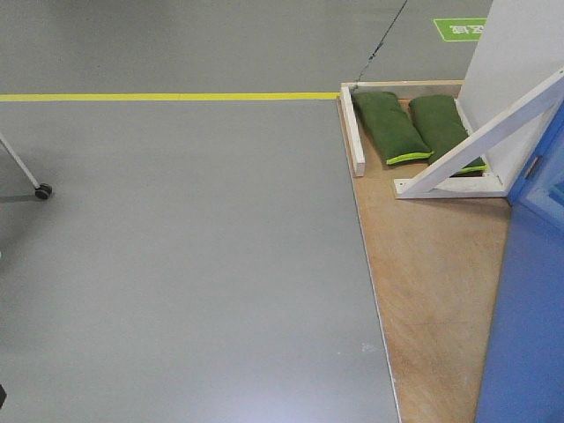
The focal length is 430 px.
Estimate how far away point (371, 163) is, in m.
1.80
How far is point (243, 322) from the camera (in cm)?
139.1
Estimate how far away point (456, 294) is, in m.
1.42
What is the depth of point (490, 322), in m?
1.32
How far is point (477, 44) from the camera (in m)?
1.82
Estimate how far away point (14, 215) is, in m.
1.69
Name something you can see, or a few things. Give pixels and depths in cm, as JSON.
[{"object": "white edge rail", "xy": [450, 87], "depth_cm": 205.1}, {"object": "white wooden brace", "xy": [441, 185], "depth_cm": 166.6}, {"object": "plywood base platform", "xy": [435, 265], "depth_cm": 149.2}]
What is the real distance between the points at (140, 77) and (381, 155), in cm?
136.4
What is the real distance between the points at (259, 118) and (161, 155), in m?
0.48
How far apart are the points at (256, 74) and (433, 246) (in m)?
1.24
